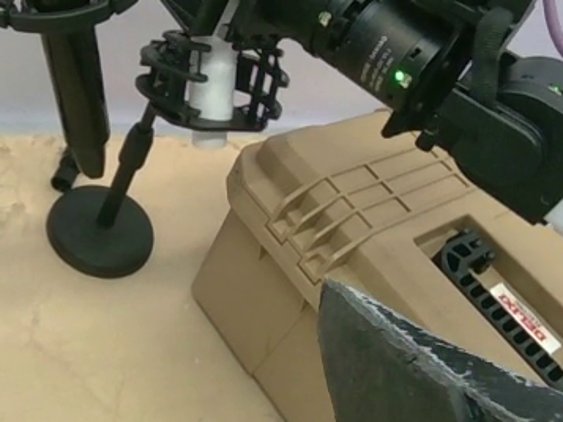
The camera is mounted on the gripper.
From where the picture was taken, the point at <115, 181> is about 60.9 cm away.
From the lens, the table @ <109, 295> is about 62.7 cm away.
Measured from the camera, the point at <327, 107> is 98.2 cm away.
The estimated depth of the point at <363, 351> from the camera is 12.3 cm.
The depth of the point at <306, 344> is 57.1 cm.
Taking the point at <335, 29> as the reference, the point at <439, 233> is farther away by 16.6 cm.
